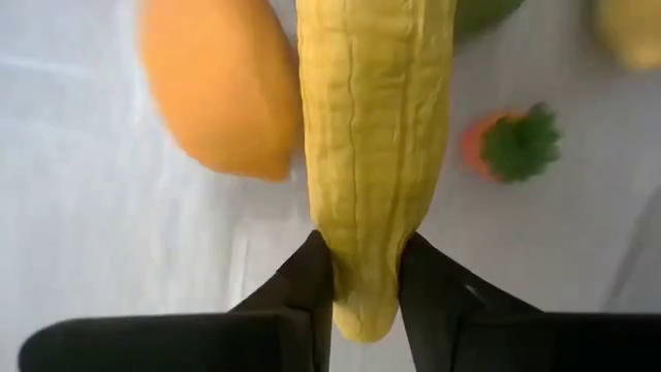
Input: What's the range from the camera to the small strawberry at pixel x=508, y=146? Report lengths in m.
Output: 0.129m
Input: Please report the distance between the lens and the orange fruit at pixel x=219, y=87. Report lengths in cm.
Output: 11.1cm
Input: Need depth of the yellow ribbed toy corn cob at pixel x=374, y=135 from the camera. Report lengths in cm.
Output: 7.9cm
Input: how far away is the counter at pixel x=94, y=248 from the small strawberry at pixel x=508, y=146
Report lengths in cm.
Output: 20.1cm
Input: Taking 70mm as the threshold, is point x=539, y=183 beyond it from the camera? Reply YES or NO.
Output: YES
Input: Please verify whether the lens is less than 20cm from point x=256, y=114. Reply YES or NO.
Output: YES
